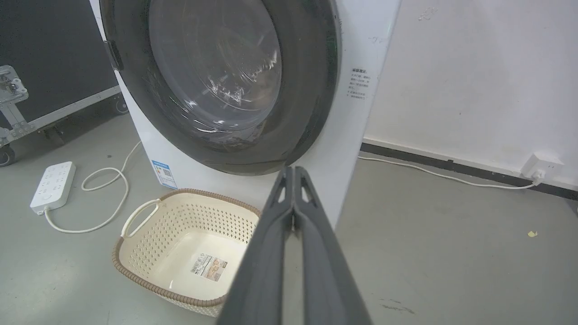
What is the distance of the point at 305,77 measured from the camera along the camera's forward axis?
0.332 m

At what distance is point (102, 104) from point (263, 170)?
52.01 inches

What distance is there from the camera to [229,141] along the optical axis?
475mm

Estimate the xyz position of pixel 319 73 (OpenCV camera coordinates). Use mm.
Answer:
(46, -125, 314)

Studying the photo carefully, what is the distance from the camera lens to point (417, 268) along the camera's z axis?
59.6 centimetres

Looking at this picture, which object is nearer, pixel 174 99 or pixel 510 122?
pixel 174 99

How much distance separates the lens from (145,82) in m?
0.483

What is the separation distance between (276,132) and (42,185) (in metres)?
0.940

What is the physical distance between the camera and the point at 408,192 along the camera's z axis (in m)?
0.823

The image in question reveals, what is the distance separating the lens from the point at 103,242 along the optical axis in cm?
62.2

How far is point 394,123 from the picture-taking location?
897mm

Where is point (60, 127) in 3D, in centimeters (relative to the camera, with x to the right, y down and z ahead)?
(-108.9, -16.4, 101.2)

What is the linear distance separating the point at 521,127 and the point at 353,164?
770 mm

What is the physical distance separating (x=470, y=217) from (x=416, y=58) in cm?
57.6

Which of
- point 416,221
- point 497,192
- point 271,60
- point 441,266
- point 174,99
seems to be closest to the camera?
point 271,60

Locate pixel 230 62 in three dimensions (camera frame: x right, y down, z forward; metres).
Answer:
(-0.118, -0.205, 0.457)

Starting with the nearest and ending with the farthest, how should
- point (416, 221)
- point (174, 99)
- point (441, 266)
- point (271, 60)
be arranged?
point (271, 60) < point (174, 99) < point (441, 266) < point (416, 221)

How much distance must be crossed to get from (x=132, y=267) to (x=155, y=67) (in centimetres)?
44.4

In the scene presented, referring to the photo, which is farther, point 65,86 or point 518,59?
point 65,86

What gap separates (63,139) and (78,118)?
8.65 inches

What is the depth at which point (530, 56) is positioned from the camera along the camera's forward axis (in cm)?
62.8

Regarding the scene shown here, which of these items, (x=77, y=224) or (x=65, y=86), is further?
(x=65, y=86)

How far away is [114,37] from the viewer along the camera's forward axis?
0.432 m
